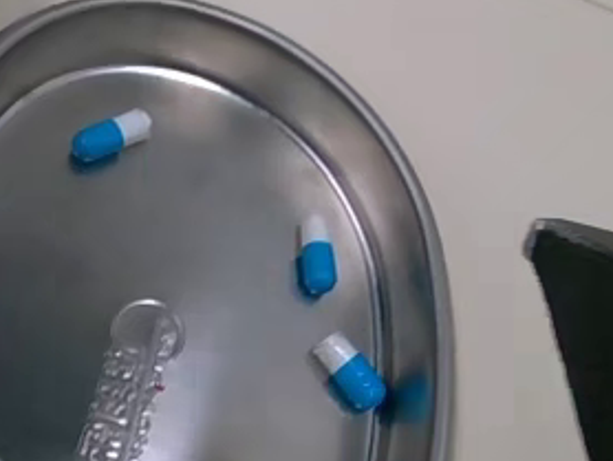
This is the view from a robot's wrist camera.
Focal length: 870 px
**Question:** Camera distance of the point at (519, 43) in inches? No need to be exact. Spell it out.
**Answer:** eleven inches

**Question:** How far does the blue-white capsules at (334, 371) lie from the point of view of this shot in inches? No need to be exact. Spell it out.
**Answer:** eight inches

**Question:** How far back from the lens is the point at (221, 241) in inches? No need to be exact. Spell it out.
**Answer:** eight inches

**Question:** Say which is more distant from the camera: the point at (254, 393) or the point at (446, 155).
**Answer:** the point at (446, 155)

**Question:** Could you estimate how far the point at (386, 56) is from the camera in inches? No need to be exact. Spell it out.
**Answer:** ten inches

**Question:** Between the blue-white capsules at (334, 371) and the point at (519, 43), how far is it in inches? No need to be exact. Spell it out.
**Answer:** five inches

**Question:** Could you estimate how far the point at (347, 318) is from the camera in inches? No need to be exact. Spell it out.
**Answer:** eight inches

